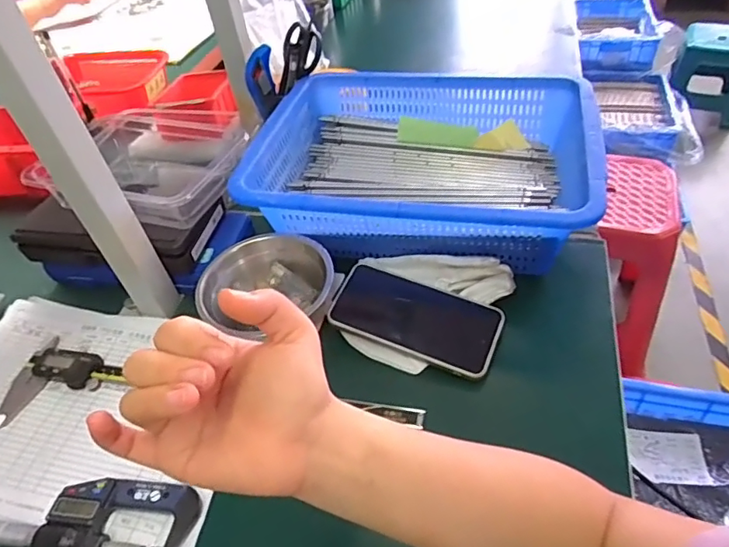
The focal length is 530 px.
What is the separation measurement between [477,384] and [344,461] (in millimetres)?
228

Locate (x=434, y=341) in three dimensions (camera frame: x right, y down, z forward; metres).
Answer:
(0.063, 0.061, 0.467)

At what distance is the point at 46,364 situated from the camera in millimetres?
503

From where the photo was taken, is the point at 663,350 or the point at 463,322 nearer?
the point at 463,322

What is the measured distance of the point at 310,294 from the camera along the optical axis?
0.53 metres

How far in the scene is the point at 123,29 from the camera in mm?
1092

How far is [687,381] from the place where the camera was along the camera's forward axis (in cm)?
118.1

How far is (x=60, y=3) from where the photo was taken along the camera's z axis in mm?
1085

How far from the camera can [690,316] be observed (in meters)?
1.22

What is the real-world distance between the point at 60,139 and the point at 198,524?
0.30 meters

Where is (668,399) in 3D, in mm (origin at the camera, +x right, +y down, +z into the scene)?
(452, 187, 764)

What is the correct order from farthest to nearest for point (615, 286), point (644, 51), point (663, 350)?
point (644, 51) → point (615, 286) → point (663, 350)

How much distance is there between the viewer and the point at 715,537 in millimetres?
241

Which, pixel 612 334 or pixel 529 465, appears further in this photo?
pixel 612 334

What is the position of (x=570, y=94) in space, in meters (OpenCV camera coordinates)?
(0.226, -0.197, 0.569)

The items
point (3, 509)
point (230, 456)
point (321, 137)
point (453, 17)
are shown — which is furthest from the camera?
point (453, 17)

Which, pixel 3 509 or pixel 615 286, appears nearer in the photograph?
pixel 3 509

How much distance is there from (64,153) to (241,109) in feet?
1.05

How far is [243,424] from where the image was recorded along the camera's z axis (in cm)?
26.6

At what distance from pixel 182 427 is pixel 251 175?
31.2 centimetres

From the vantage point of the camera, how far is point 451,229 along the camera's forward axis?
0.48 metres

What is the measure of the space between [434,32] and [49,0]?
1.40 metres

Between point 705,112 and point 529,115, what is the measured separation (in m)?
1.43
